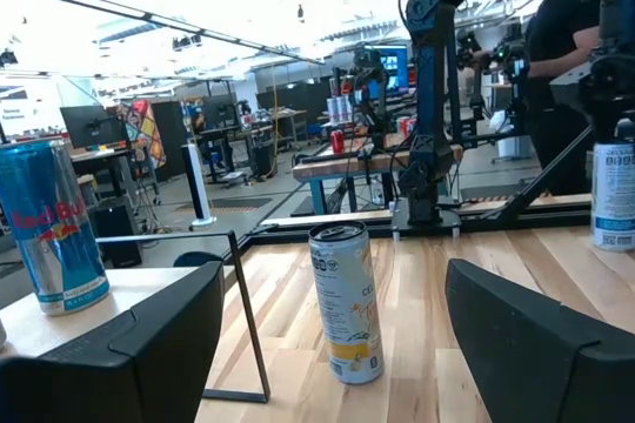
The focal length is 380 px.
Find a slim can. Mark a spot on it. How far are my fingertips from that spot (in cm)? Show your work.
Where the fingertips would meet: at (334, 281), depth ≈ 11.0 cm
Slim can: at (619, 181), depth ≈ 52.8 cm
Forward = object depth - fingertip depth = 52.8 - 11.0 = 41.8 cm
Right of the fingertips ≈ 43.9 cm
Down from the fingertips ≈ -6.5 cm
Total distance = sqrt(forward^2 + right^2 + down^2) = sqrt(41.8^2 + 43.9^2 + (-6.5)^2) = 61.0 cm
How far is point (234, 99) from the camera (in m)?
5.185
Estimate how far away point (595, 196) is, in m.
0.556
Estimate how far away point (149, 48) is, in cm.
497.4
